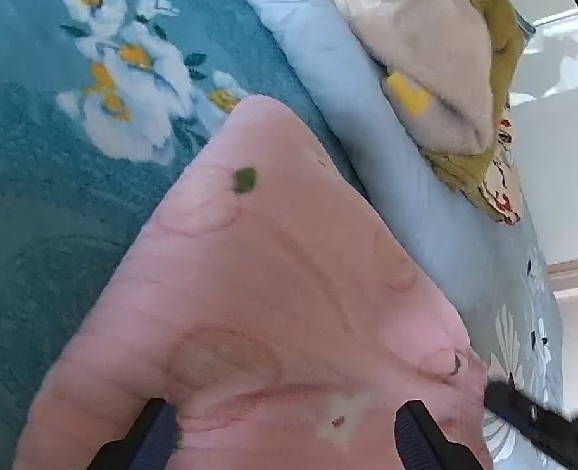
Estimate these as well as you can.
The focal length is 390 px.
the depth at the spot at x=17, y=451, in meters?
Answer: Roughly 0.10 m
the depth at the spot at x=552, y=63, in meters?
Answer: Roughly 1.16 m
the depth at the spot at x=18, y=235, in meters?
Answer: Roughly 0.13 m
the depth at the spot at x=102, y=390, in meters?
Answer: Roughly 0.11 m
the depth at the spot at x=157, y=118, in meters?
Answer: Roughly 0.20 m
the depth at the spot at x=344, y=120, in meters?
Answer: Roughly 0.30 m
